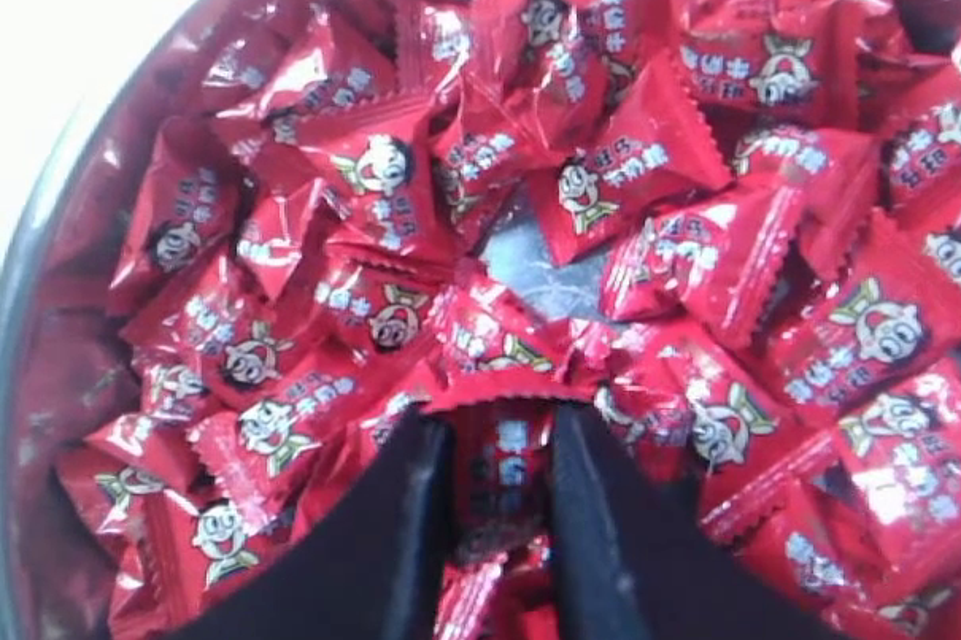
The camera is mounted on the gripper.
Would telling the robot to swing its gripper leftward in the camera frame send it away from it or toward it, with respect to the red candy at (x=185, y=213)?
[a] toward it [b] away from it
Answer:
a
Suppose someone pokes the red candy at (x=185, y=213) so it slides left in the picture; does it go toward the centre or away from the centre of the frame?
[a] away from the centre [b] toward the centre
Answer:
a
